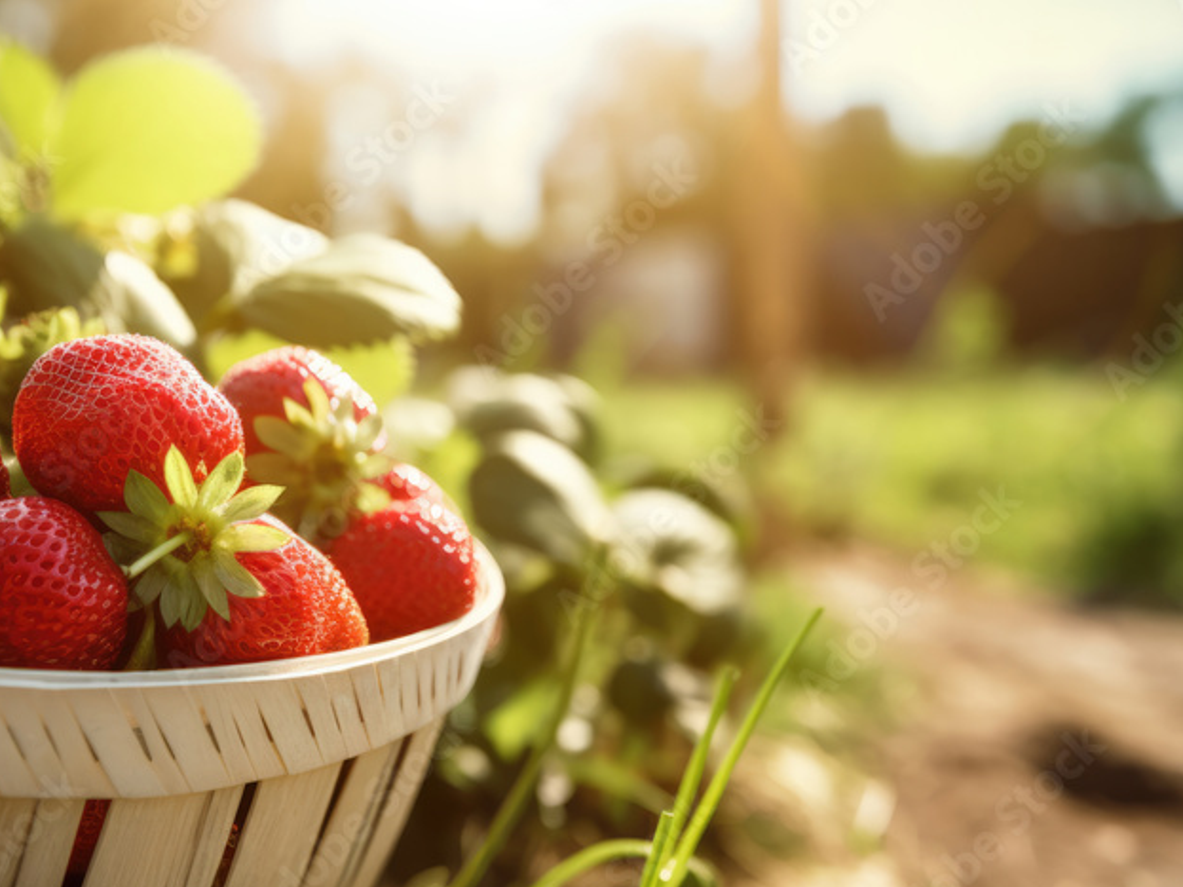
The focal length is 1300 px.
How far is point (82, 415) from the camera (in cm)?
19.7
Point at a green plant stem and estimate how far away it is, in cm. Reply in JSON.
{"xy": [707, 806], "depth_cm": 19.0}
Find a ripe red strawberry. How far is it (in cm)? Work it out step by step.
Pixel: (226, 570)
Edges: (126, 500), (352, 646)
Apparent span = √((352 − 126)² + (646 − 500)²) = 269 px
Physical span ≈ 3.9 cm
Depth = focal length × physical span / apparent span = 1300 × 3.9 / 269 = 18.8 cm
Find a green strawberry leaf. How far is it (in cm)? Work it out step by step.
Pixel: (356, 297)
Edges: (236, 302), (456, 293)
Apparent span = √((456 − 236)² + (302 − 293)²) = 220 px
Physical span ≈ 4.3 cm
Depth = focal length × physical span / apparent span = 1300 × 4.3 / 220 = 25.4 cm
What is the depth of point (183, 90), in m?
0.29
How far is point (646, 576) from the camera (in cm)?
32.8
